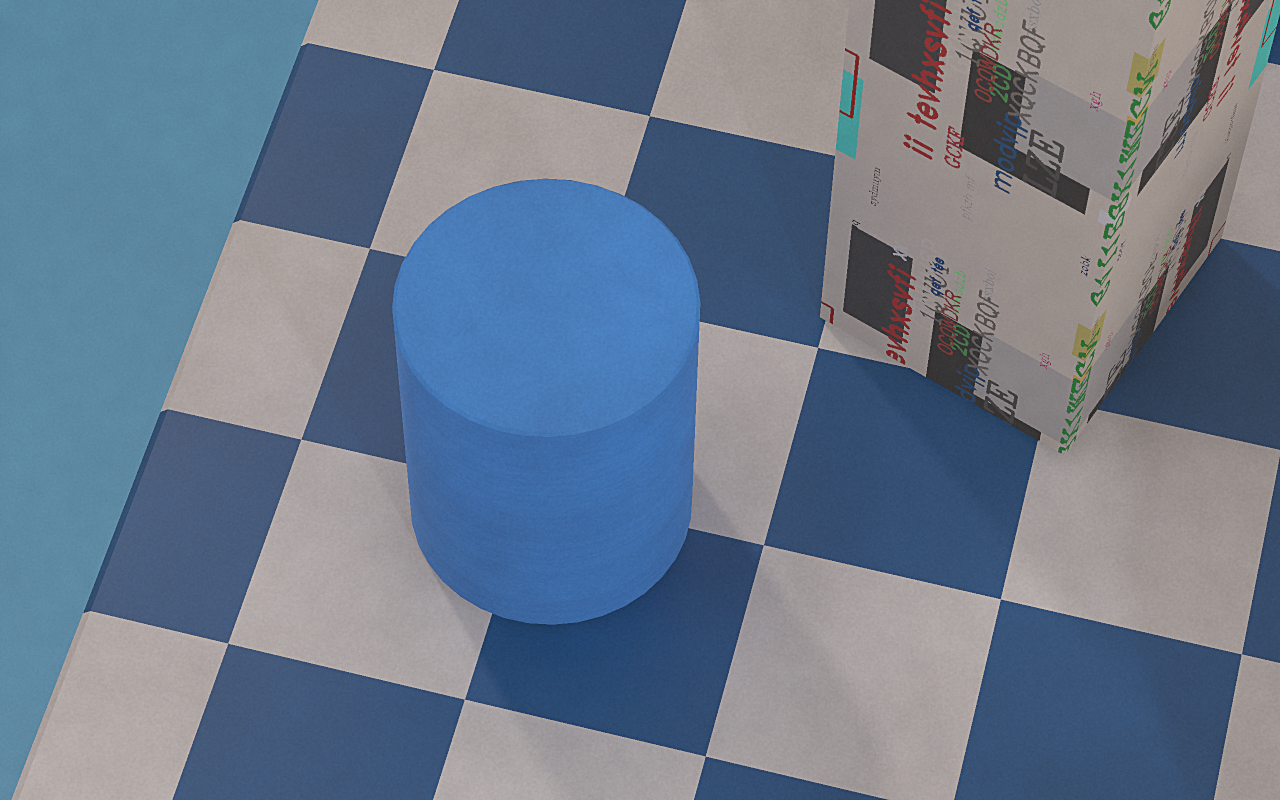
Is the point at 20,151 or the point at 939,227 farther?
the point at 20,151

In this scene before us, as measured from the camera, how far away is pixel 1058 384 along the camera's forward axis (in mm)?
781

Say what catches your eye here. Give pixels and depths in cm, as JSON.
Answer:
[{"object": "cylinder", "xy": [548, 398], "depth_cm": 71.5}]

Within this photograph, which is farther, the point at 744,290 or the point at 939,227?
the point at 744,290

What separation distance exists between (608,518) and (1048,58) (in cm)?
13.3

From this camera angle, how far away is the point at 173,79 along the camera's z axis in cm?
196.4

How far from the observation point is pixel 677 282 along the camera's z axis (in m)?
0.730

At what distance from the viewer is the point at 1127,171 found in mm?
710

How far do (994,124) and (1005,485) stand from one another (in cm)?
10.6

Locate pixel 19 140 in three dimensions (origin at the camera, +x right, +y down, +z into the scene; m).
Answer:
(-0.334, -0.139, 1.942)

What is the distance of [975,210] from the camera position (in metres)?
0.750

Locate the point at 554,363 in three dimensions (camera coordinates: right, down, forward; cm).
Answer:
(-1.7, -0.7, 71.9)

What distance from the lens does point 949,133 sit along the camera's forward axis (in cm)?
73.5

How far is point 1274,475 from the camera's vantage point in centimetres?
80.0

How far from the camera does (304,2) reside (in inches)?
78.45

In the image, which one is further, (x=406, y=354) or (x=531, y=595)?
(x=531, y=595)

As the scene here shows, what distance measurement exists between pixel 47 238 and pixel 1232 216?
3.819 feet

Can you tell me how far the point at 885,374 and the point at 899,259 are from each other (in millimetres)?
40
